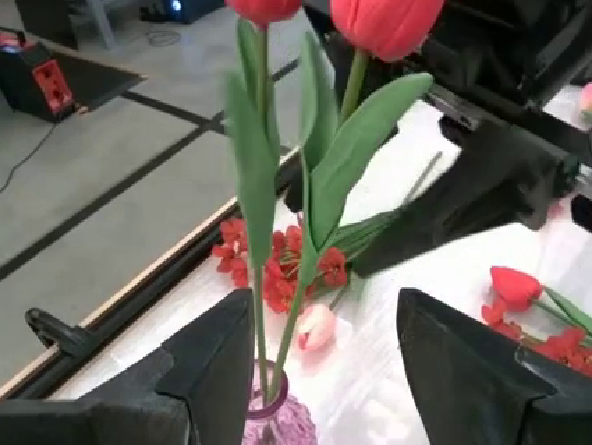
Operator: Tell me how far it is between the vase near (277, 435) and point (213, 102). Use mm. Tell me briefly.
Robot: 2225 mm or so.
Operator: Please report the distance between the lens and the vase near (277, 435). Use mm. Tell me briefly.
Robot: Around 272 mm.
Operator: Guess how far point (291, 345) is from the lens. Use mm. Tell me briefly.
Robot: Depth: 397 mm.
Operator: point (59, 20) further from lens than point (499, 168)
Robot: Yes
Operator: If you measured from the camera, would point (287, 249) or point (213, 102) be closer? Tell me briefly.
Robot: Point (287, 249) is closest.
